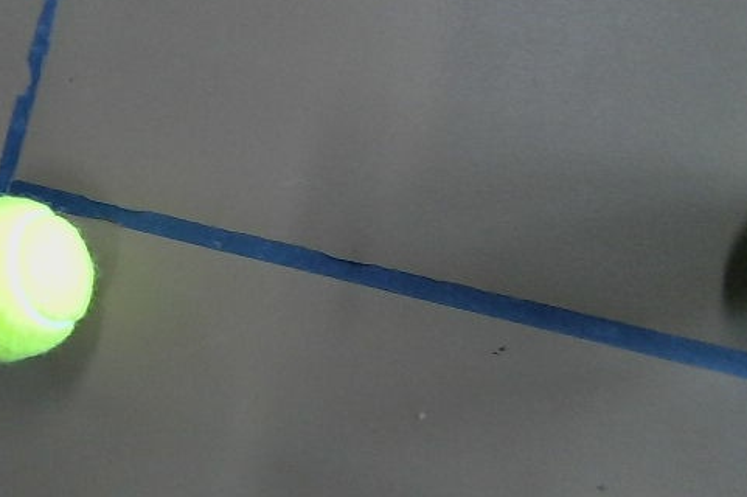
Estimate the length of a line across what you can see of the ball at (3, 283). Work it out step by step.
True span ≈ 6.7 cm
Endpoints: (3, 196), (3, 361)
Span in pixels = 361 − 196 = 165 px
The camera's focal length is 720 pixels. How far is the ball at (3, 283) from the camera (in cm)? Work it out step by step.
Depth = focal length × true span / span in pixels = 720 × 6.7 / 165 = 29.2 cm
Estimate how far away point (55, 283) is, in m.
0.287
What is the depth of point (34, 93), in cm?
35.1
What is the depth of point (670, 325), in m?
0.288
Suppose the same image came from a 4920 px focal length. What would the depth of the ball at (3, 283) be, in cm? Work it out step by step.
Depth = focal length × true span / span in pixels = 4920 × 6.7 / 165 = 199.8 cm
